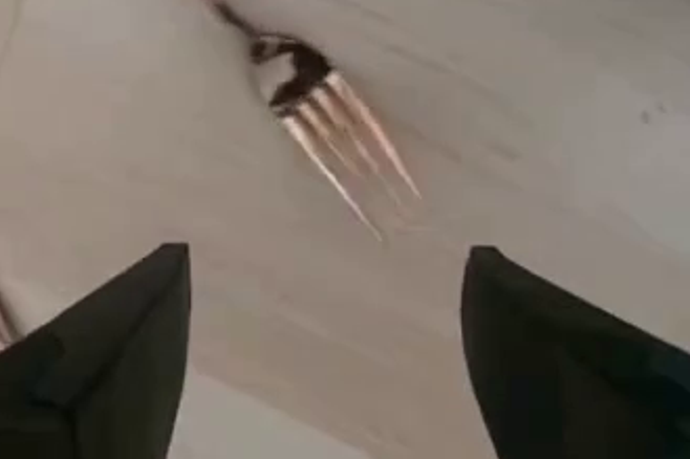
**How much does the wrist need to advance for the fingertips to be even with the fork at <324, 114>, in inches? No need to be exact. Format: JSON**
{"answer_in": 3}

